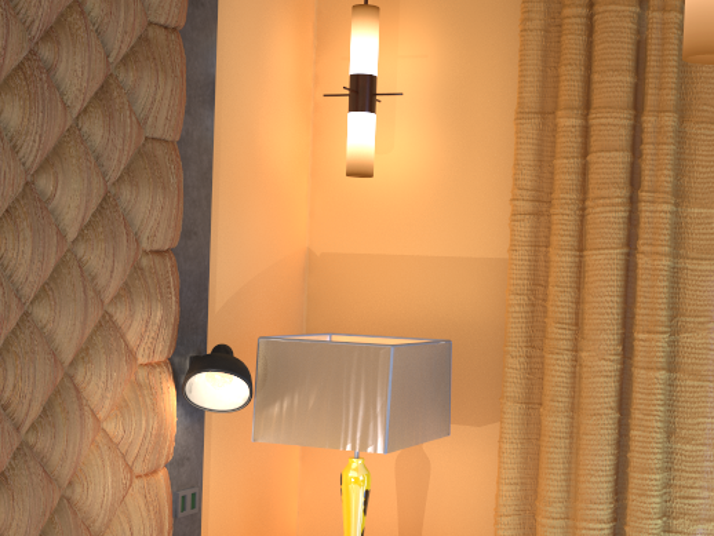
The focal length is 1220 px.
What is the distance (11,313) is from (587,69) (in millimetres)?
1828

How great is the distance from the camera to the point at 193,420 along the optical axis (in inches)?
137

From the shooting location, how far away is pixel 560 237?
3.60 metres

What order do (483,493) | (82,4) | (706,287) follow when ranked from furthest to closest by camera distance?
(483,493)
(706,287)
(82,4)

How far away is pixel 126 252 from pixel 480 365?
1.33 metres

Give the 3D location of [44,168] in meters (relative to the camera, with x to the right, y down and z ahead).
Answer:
(-0.71, -0.22, 2.86)

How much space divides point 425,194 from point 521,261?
19.5 inches

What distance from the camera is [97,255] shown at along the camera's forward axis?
301 cm

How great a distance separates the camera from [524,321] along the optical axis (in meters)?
3.68

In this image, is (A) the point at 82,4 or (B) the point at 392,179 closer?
(A) the point at 82,4

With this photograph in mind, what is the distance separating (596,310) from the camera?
354 cm

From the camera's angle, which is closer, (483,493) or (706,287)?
(706,287)

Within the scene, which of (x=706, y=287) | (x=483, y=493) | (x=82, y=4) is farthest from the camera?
(x=483, y=493)

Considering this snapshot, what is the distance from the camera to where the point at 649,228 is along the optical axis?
351cm

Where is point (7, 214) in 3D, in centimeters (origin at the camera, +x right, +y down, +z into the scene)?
(-76, -12, 275)

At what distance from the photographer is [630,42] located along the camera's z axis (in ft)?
11.6

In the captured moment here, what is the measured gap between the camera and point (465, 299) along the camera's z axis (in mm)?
3956

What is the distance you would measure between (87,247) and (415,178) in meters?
1.37

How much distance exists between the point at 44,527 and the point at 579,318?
5.37 ft

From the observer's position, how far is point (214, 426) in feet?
12.1

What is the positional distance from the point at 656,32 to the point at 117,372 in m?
1.79

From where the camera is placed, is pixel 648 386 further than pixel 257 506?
No

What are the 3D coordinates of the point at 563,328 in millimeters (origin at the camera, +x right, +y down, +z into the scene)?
(611, 179, 3590)
